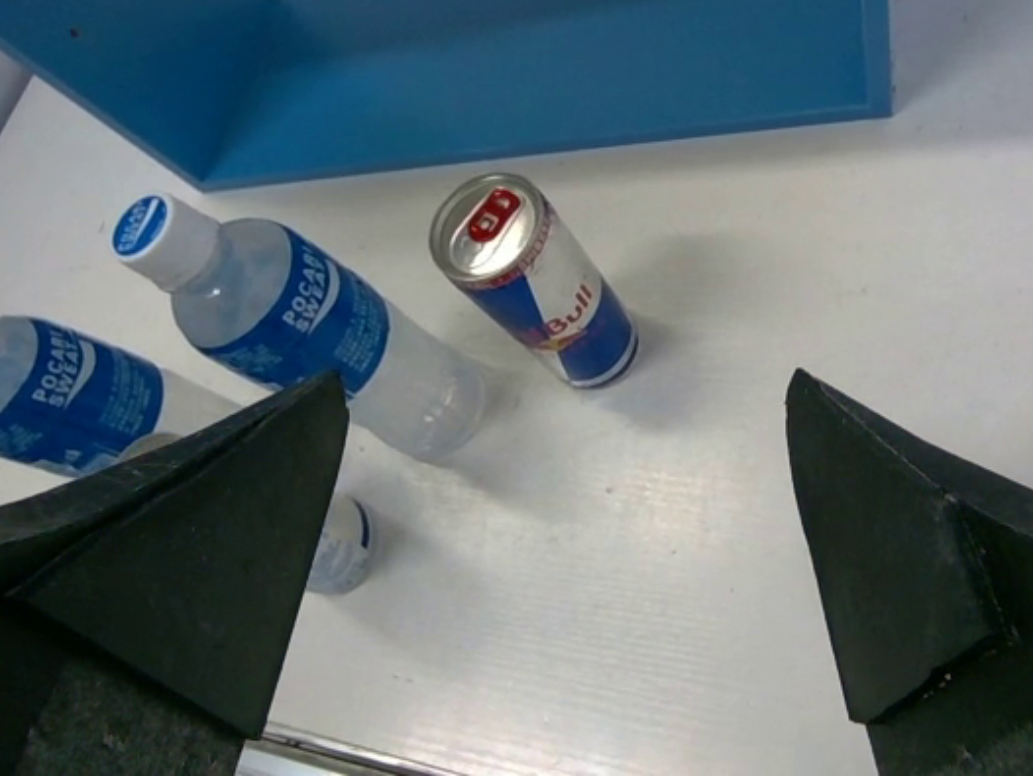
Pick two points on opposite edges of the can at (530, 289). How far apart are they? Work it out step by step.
Actual span ≈ 4.9 cm
Edge pixels: (497, 323), (576, 244)
Span in the image = √((576 - 497)² + (323 - 244)²) = 112 px
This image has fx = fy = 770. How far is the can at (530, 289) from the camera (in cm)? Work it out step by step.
Distance = focal length × actual span / span in the image = 770 × 4.9 / 112 = 33.7 cm
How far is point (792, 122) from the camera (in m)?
0.438
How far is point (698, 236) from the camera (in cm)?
43.1
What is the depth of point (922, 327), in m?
0.367
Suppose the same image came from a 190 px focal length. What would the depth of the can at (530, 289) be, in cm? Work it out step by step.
Distance = focal length × actual span / span in the image = 190 × 4.9 / 112 = 8.3 cm
